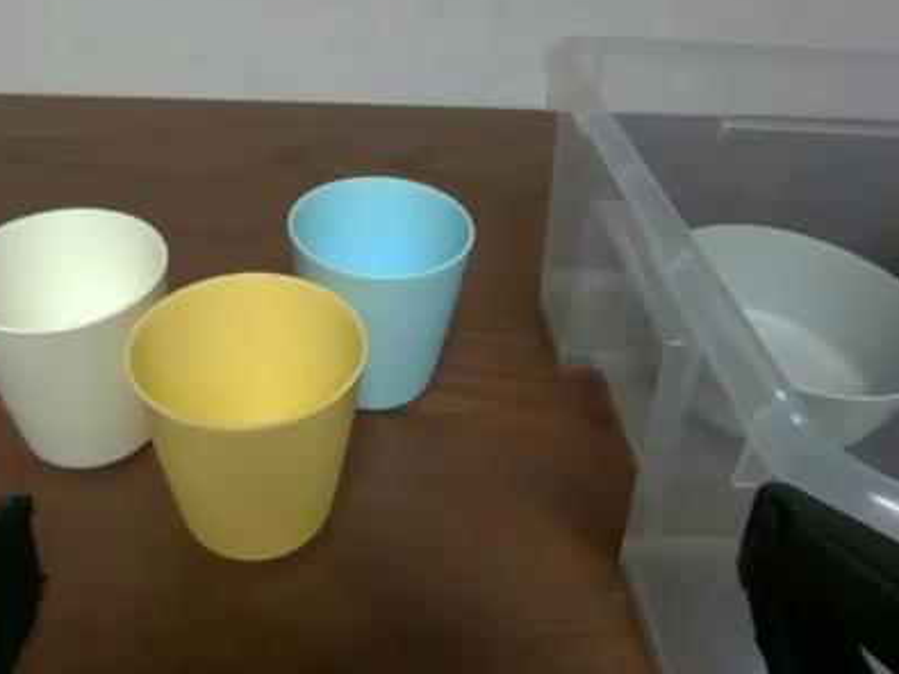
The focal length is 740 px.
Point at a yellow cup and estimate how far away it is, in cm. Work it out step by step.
Pixel: (246, 347)
Endpoints: (219, 277), (311, 537)
Size in the image = √((311 - 219)² + (537 - 277)²) = 276 px
Actual size ≈ 10.0 cm
Depth = focal length × actual size / size in the image = 740 × 10.0 / 276 = 26.8 cm
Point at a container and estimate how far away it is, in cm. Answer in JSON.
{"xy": [834, 146], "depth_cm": 36.8}
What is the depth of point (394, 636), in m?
0.249
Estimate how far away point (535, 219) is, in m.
0.475
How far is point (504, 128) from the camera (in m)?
0.585
